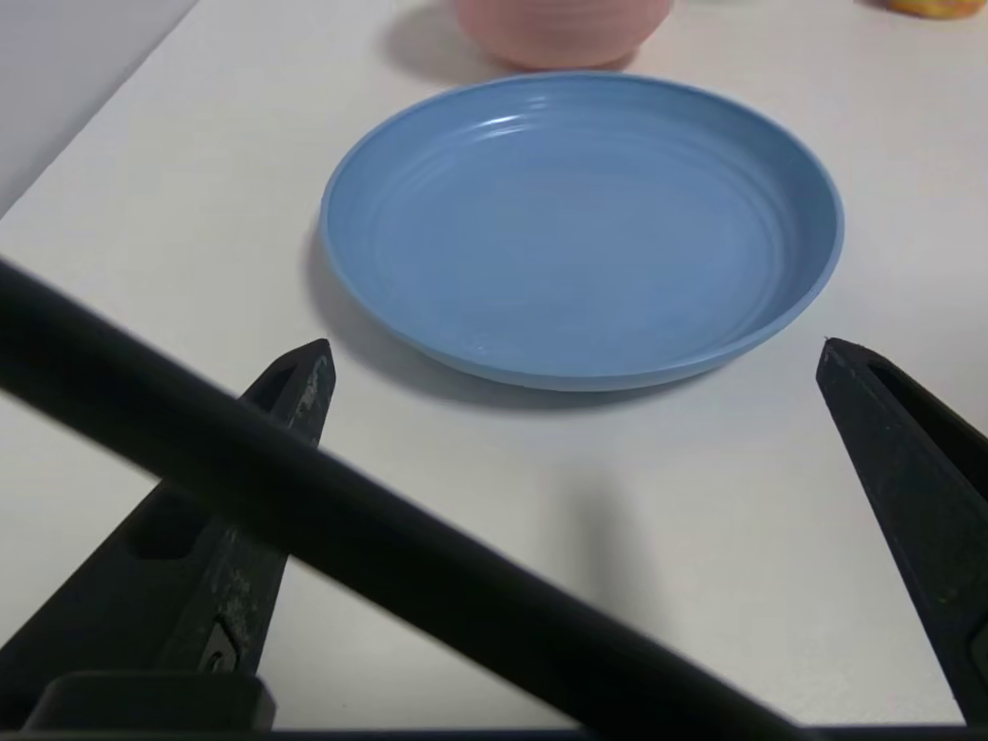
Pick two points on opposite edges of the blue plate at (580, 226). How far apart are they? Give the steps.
Actual size ~ 19.5 cm
Edges: (319, 232), (843, 232)
Size in the image = 843 - 319 = 524 px
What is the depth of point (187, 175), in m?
0.33
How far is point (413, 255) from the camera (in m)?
0.28
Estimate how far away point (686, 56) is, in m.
0.40
